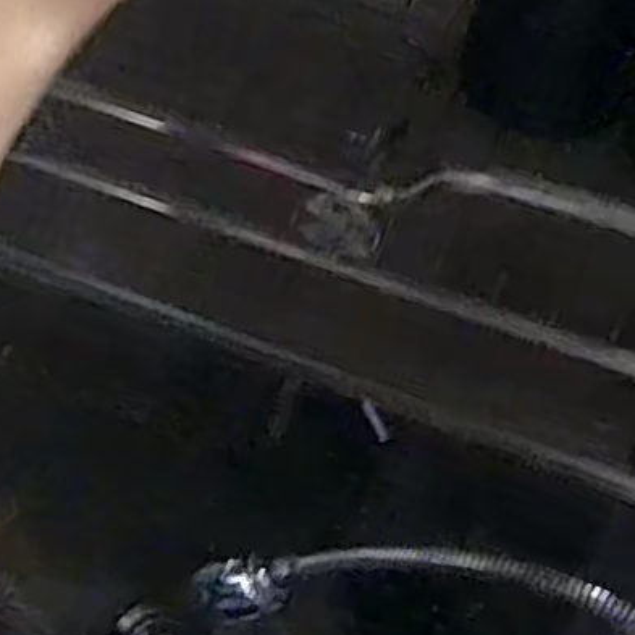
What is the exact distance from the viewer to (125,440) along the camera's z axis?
3.552 ft

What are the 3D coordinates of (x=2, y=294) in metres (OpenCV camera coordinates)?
(-0.339, -0.024, 1.108)

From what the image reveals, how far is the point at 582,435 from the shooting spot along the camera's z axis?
0.79 meters

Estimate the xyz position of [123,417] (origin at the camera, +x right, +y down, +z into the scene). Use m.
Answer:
(-0.206, 0.107, 1.087)

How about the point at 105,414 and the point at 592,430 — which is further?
the point at 105,414

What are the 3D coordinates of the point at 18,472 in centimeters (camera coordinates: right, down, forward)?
(-32.3, 16.8, 110.0)

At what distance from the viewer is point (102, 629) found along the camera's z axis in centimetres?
102.9

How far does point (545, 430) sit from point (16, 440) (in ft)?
1.93

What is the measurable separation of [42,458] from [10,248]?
0.23m

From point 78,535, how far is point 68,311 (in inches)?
9.50

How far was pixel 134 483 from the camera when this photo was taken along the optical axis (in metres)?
1.07

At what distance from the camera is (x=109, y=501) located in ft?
3.50

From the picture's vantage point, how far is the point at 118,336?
3.607ft

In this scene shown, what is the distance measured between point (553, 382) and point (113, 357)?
0.50 meters

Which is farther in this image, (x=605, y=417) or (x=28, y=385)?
(x=28, y=385)

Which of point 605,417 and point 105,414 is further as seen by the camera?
point 105,414

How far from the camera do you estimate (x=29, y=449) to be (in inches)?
43.44

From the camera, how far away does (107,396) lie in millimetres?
1103

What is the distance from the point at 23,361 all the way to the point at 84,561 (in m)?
0.23

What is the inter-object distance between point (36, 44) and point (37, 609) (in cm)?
87.7

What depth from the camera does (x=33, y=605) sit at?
3.436ft
